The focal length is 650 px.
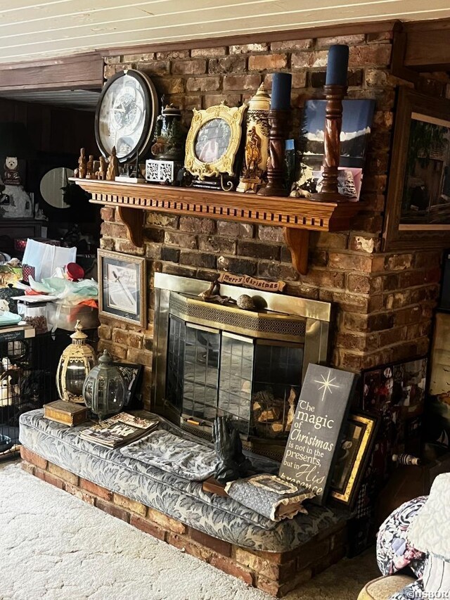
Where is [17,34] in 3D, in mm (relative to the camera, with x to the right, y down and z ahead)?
(-1014, -1297, 3176)

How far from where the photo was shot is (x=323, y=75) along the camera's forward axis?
262 centimetres

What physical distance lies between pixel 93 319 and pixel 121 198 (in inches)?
39.9

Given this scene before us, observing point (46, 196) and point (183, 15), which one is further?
point (46, 196)

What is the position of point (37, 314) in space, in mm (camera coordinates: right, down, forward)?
(-1104, 83, 3834)

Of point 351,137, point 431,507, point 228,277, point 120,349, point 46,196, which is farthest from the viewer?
point 46,196

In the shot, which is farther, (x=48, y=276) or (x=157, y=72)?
(x=48, y=276)

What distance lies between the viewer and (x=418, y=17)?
2.33m

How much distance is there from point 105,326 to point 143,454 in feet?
3.35

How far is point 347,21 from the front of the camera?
2.46 metres

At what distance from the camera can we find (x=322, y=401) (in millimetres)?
2613

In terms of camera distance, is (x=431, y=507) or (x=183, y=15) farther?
(x=183, y=15)

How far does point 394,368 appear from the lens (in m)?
2.81

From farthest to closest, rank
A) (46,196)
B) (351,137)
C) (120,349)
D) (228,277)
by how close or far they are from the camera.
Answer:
(46,196)
(120,349)
(228,277)
(351,137)

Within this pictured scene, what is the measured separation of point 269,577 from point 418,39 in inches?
81.9

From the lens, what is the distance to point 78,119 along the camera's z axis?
6.61 metres

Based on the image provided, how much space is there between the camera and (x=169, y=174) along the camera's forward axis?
3.04 meters

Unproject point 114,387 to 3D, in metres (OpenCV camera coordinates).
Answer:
(-0.55, 0.43, 3.21)

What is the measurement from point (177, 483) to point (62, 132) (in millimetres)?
4725

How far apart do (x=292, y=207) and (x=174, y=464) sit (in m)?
1.20

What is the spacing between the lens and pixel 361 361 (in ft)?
8.75

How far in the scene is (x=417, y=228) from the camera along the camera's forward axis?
274 cm

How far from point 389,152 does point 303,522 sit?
1.46 metres
